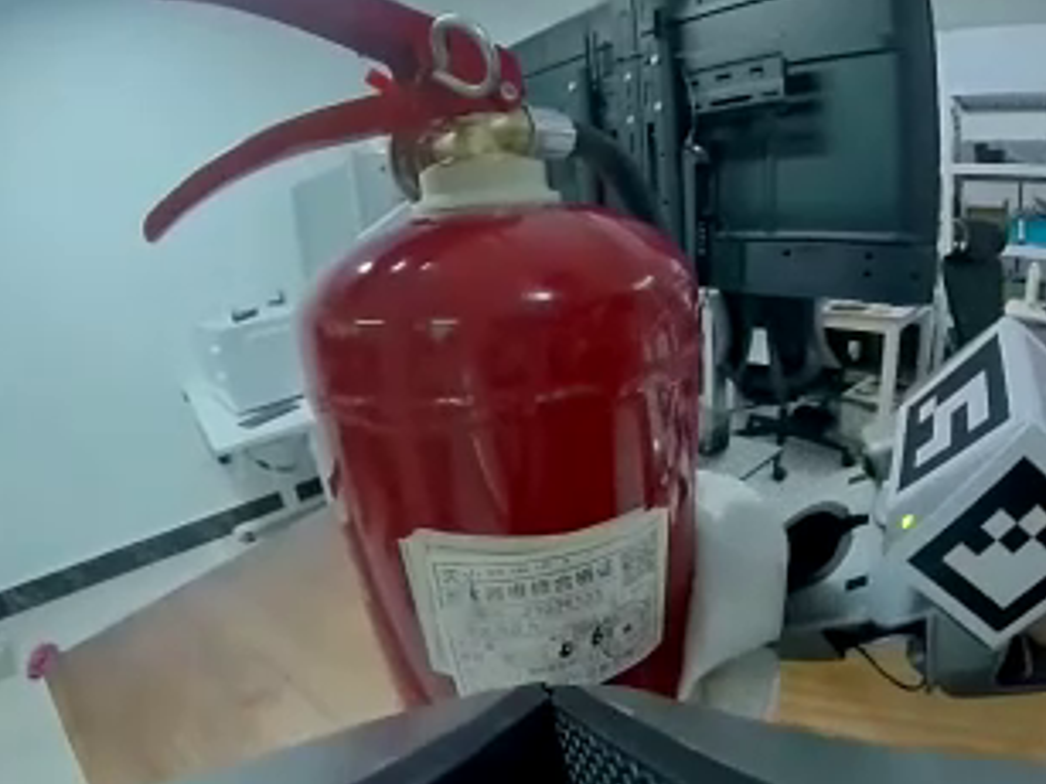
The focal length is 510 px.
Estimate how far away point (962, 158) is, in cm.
229.7
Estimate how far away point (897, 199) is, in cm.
73.3
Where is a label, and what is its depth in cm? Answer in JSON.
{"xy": [543, 598], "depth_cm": 13.1}
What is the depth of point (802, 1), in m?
0.713
